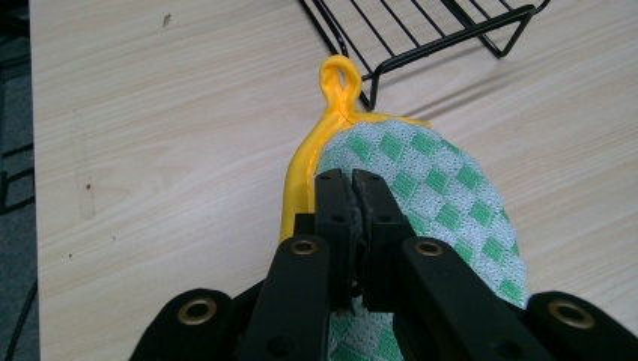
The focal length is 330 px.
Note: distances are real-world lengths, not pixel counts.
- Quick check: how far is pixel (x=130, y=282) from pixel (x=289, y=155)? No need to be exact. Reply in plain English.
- Around 5 inches, point to point.
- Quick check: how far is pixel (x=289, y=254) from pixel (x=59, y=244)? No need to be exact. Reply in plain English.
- Around 8 inches, point to point.
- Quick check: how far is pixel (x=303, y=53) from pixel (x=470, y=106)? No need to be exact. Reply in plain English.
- Around 5 inches, point to point.
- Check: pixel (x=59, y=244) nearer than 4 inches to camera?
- no
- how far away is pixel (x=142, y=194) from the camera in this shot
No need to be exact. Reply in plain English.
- Pixel (x=142, y=194) sits about 8 inches away.
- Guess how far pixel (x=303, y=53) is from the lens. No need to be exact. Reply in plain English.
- Roughly 10 inches.
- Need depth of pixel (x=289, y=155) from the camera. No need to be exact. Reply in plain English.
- It's about 8 inches away.
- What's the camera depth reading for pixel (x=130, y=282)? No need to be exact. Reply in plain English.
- I'd estimate 7 inches.
